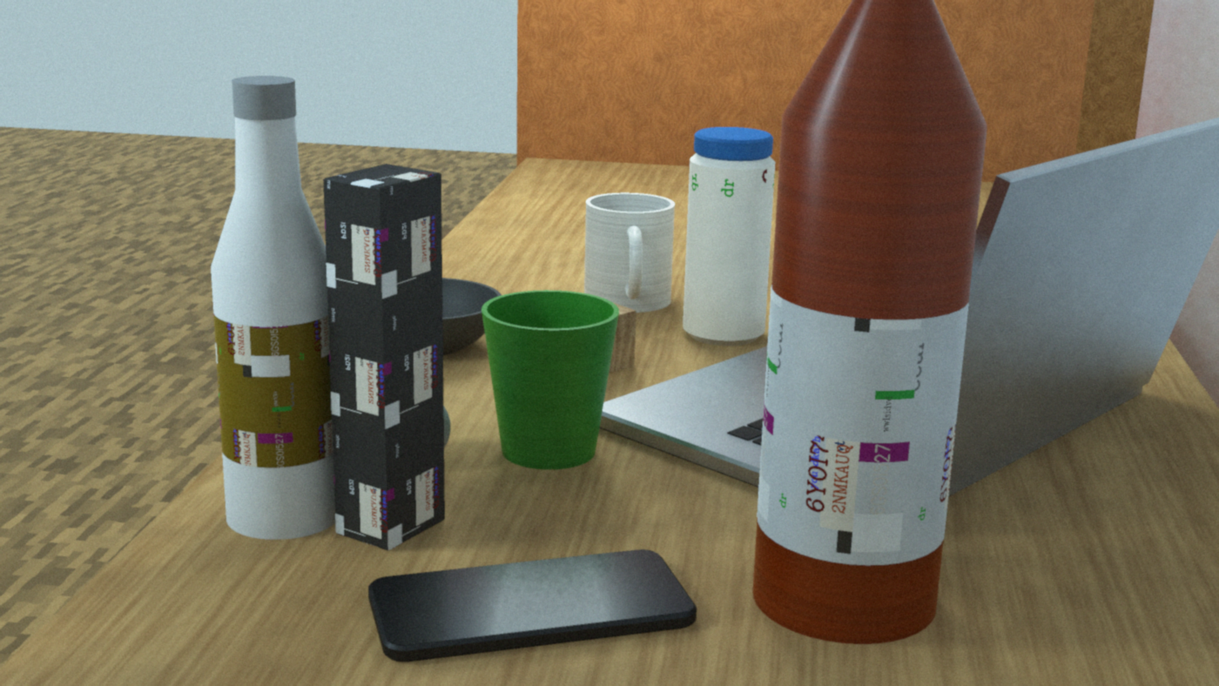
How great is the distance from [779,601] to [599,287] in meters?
0.507

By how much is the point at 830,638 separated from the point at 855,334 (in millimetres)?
146

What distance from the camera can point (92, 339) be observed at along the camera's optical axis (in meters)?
3.326

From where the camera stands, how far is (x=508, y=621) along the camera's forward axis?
669mm

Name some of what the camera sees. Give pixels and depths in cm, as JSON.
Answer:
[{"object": "bottle", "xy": [272, 329], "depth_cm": 72.5}, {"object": "box", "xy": [386, 351], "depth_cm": 71.9}]

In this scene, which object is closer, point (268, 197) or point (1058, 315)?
point (268, 197)

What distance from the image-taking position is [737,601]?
2.327ft

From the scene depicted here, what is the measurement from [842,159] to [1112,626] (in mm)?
266

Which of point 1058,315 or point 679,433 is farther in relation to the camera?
point 679,433

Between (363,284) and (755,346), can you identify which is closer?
(363,284)

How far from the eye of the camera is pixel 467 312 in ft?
3.577

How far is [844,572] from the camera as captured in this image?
663 mm

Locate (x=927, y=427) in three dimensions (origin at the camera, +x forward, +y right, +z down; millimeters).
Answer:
(648, 139, 37)

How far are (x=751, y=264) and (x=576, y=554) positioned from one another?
369mm

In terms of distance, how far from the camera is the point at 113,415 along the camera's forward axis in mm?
2884

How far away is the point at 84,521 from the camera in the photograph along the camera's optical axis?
7.982 feet

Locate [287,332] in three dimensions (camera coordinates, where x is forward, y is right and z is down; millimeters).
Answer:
(728, -159, -5)

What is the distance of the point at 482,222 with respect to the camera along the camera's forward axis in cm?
142.6
